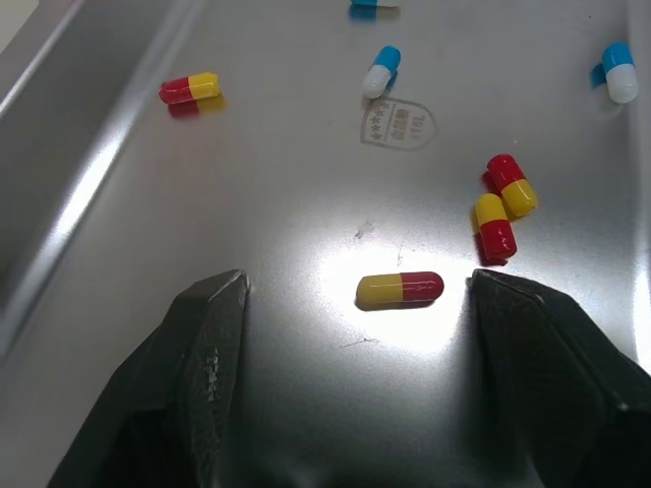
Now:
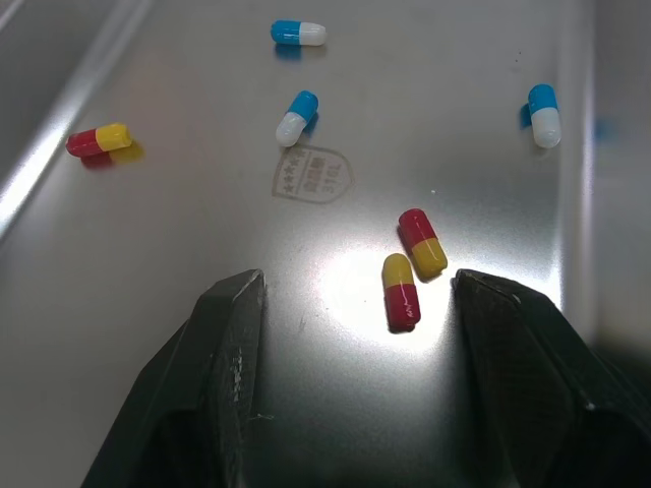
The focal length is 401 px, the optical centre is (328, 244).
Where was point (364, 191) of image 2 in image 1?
[448, 141]
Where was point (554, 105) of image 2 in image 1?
[630, 61]
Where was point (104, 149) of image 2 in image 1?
[194, 97]
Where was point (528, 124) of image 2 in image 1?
[602, 82]
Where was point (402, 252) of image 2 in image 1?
[490, 195]
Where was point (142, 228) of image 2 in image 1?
[237, 171]
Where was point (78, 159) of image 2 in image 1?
[167, 107]
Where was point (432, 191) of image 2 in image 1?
[514, 141]
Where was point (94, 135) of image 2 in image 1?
[186, 82]
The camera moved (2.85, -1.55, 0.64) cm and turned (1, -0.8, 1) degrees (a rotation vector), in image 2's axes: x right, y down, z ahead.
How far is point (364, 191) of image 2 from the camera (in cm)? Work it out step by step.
Same point in image 1: (448, 141)
Lens distortion: small
Without the rotation = (448, 141) rotated by (-1, 0.8, -1) degrees = (452, 146)
Shift in x = 452 - 364 = 88 px
Pixels from centre = 452 - 328 = 124 px
Depth = (focal length * move right - pixels from centre * move ahead) / shift = (401 * 2.85 - 124 * 0.64) / 88 = (1142.85 - 79.36) / 88 = 1063.49 / 88 = 12.1 cm
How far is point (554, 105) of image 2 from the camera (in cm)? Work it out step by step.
Same point in image 1: (630, 61)
Lens distortion: small
Without the rotation = (630, 61) rotated by (-1, 0.8, -1) degrees = (633, 62)
Shift in x = 633 - 554 = 79 px
Pixels from centre = 633 - 328 = 305 px
Depth = (focal length * move right - pixels from centre * move ahead) / shift = (401 * 2.85 - 305 * 0.64) / 79 = (1142.85 - 195.2) / 79 = 947.65 / 79 = 12.0 cm
